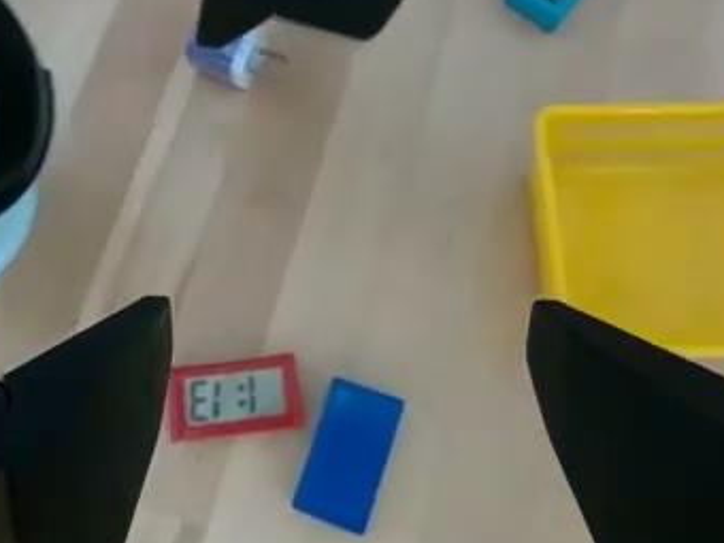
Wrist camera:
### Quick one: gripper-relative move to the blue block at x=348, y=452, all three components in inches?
right: 0.7 in / down: 6.1 in / forward: 6.3 in

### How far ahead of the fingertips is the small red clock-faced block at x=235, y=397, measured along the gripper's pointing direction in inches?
7.0 in

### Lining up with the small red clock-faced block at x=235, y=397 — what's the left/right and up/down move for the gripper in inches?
left: 1.3 in / down: 5.5 in

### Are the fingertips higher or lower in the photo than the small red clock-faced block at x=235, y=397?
higher

